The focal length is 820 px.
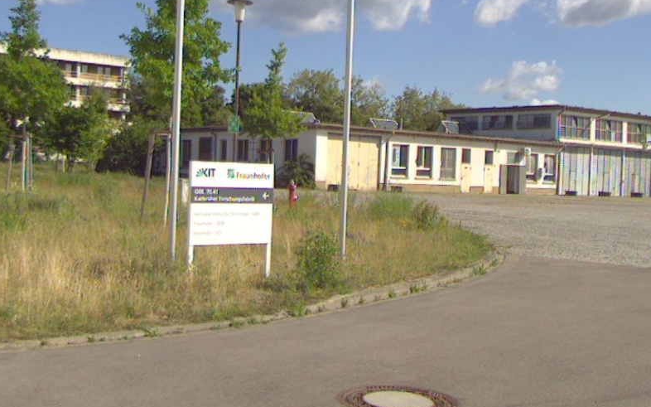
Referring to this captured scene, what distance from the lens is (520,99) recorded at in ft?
236

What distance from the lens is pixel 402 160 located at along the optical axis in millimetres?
59090

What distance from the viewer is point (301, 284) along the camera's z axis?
9685mm

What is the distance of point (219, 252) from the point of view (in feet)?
39.4

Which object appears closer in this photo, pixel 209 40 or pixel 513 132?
pixel 209 40

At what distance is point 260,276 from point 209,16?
827 centimetres

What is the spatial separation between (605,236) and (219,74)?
35.0ft

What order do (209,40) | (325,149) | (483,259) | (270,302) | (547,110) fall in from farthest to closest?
1. (547,110)
2. (325,149)
3. (209,40)
4. (483,259)
5. (270,302)

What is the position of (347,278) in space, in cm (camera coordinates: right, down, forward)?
(26, 88, 1026)

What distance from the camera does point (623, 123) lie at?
253ft

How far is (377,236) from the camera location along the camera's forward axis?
15744 millimetres

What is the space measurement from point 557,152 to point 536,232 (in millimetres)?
51679

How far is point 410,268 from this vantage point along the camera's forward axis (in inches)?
467

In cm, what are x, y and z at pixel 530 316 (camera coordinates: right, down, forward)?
(213, 113, 881)

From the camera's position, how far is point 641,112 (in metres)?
79.2

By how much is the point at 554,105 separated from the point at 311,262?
210 ft

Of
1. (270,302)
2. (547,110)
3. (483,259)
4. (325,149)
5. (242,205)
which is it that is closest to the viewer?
(270,302)

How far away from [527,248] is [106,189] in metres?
8.82

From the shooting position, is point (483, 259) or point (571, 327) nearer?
point (571, 327)

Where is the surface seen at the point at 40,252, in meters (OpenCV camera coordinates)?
(-3.59, 0.59, 10.05)

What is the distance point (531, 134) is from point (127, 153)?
108 feet

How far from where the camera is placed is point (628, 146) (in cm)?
7831

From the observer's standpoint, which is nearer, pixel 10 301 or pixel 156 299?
pixel 10 301
